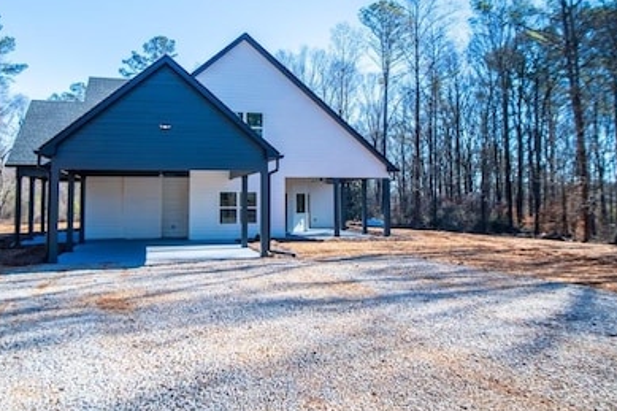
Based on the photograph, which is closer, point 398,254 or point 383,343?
point 383,343

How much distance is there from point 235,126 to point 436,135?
2513cm

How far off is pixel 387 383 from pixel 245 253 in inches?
338

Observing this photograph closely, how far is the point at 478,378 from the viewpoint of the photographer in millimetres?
4239

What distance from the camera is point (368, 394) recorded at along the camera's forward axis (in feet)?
12.1

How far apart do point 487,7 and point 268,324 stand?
27.9m

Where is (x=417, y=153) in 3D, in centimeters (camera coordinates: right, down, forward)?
(635, -330, 2650)

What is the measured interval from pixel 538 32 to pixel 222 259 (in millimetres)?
19907

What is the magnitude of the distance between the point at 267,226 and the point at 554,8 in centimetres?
1885

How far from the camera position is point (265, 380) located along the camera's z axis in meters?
3.81

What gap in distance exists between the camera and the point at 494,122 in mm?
29251

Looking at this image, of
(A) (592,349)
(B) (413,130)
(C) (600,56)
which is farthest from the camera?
(B) (413,130)

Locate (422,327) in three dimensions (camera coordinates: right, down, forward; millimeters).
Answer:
(1405, 1572, 5790)

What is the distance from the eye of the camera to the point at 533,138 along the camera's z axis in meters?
28.2

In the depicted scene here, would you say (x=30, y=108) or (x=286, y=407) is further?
(x=30, y=108)

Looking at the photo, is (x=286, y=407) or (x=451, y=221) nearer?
(x=286, y=407)

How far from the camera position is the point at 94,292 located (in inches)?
264

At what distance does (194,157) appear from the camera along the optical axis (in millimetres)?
10653

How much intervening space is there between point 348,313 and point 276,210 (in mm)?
11200

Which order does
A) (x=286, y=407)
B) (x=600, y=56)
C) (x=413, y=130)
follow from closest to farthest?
(x=286, y=407), (x=600, y=56), (x=413, y=130)

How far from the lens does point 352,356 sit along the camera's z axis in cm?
457

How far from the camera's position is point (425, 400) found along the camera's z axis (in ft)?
12.0

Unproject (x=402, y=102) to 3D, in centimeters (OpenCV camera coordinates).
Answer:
(641, -756, 3093)
